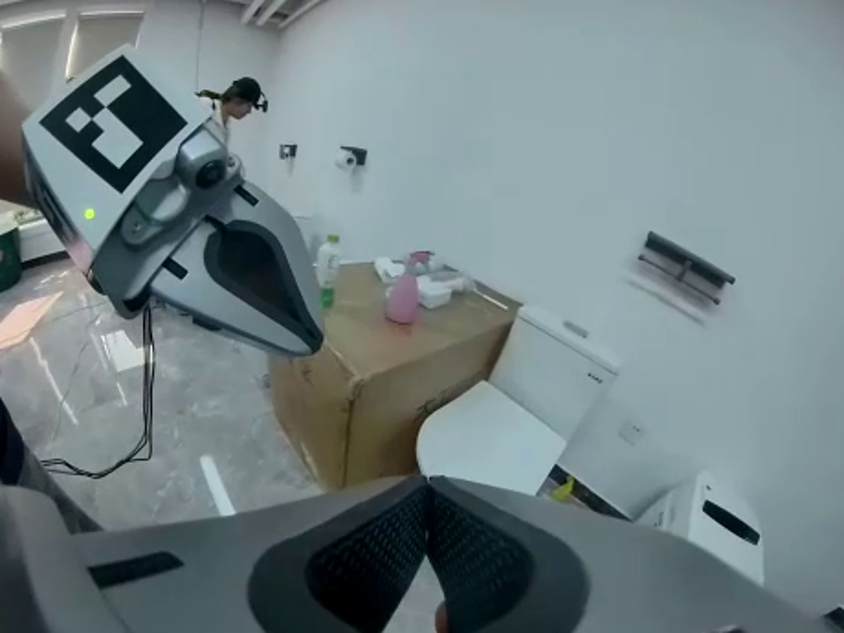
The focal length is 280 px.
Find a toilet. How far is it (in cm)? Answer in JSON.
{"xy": [503, 433], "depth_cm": 80.7}
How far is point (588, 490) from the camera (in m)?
1.086
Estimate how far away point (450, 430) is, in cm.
78.2
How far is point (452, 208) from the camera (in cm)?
122.3
